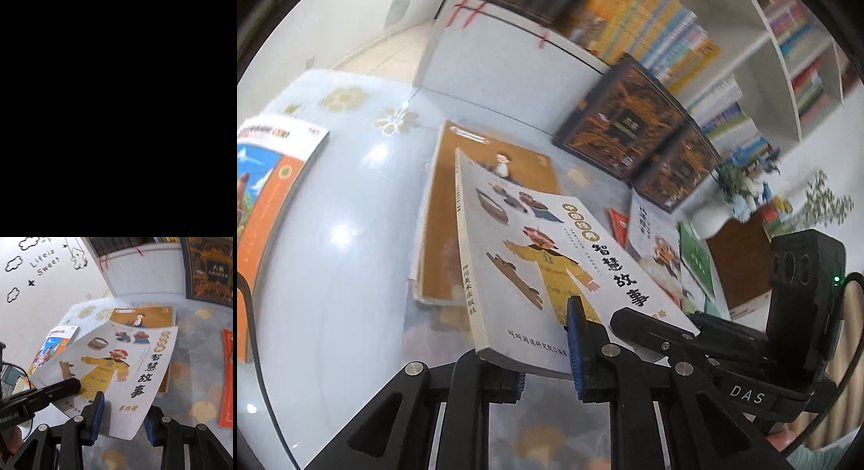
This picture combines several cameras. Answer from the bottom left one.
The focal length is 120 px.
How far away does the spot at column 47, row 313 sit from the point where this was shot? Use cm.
128.8
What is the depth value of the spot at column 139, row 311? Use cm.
31.3
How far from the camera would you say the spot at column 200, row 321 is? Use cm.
26.1
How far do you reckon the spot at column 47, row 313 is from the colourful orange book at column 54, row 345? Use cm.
115.2
